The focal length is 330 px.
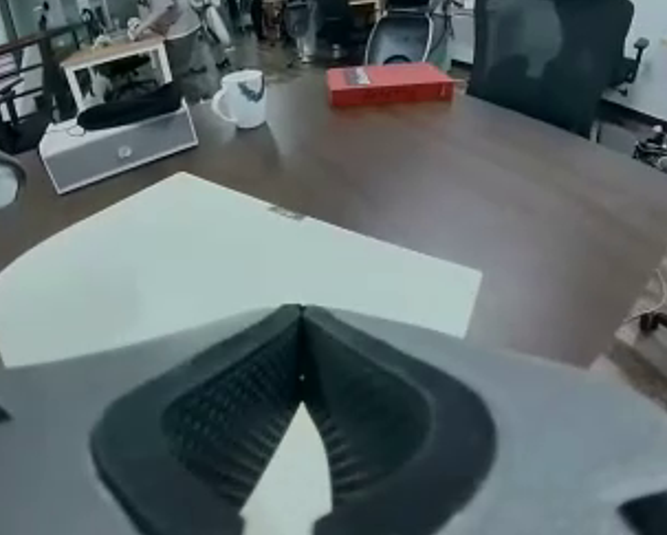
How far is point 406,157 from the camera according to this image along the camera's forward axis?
0.451 metres

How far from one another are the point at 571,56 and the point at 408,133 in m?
0.768

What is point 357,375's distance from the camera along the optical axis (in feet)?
0.295

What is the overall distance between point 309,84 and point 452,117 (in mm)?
367

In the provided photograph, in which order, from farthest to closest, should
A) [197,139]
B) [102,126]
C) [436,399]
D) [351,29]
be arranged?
[351,29], [197,139], [102,126], [436,399]

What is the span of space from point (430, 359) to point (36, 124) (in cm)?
243.4

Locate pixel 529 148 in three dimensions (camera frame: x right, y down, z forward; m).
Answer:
(0.301, -0.158, 0.446)

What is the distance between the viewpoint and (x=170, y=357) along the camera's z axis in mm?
73

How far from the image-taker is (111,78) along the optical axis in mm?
2899

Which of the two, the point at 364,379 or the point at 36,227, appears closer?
the point at 364,379

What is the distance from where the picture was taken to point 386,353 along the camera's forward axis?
84 mm

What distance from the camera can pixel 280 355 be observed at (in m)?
0.102

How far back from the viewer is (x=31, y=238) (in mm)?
354

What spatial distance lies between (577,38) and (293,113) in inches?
36.01

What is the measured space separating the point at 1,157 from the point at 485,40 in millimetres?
1282

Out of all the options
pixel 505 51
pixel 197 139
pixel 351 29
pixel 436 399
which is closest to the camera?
pixel 436 399

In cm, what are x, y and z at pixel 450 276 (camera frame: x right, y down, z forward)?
(8.4, 0.9, 24.4)

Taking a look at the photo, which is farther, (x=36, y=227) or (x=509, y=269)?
(x=36, y=227)

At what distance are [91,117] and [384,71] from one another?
601mm

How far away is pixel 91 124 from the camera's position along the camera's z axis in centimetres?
41.2

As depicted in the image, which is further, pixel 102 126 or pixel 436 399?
pixel 102 126

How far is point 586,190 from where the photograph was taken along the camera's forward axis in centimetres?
37.1

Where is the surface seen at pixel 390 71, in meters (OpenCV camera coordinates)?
(0.137, -0.419, 0.637)
